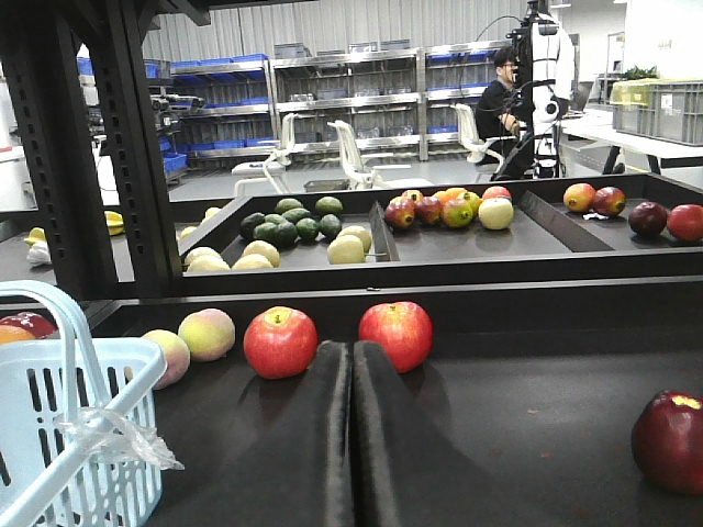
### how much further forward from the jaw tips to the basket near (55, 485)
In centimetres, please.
16.4 cm

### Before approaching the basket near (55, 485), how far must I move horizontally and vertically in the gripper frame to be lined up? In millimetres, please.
Left by 179 mm, down by 188 mm

